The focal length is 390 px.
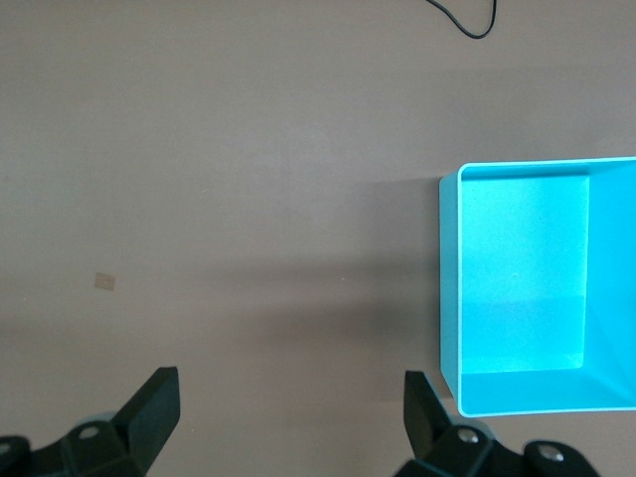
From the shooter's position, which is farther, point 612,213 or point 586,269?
point 586,269

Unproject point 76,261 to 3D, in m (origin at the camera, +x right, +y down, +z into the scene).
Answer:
(-0.359, 0.032, 0.560)

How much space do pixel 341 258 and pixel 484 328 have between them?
0.785 ft

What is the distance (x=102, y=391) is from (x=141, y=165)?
0.35 meters

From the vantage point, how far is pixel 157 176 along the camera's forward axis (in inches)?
21.62

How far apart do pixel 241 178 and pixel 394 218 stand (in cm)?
22.6

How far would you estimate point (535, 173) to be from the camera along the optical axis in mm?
538

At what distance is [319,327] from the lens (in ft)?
1.87

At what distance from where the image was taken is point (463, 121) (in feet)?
1.78

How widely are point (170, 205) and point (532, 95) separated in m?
0.54

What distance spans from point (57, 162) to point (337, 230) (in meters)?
0.41

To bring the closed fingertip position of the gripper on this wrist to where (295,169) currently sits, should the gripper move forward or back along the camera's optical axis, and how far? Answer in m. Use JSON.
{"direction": "forward", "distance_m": 0.385}

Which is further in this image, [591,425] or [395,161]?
[591,425]

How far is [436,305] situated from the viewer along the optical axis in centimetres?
56.8

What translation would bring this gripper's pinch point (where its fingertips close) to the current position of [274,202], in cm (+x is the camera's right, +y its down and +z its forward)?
(-5.5, -11.4, 39.0)

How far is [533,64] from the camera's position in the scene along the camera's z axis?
53.7 cm

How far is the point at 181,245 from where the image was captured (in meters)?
0.56

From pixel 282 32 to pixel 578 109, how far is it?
43.4cm

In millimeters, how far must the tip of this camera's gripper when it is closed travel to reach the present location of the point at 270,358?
432

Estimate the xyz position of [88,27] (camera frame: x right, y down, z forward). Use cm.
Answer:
(-32.1, -29.5, 52.9)

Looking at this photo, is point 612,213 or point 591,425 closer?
point 612,213

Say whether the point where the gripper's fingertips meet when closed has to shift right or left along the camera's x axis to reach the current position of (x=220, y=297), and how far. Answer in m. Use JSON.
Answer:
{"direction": "left", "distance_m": 0.137}

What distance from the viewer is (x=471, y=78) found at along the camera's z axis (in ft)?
1.77

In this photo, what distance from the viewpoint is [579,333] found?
57.2 cm

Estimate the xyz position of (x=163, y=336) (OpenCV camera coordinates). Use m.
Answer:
(-0.234, 0.144, 0.571)
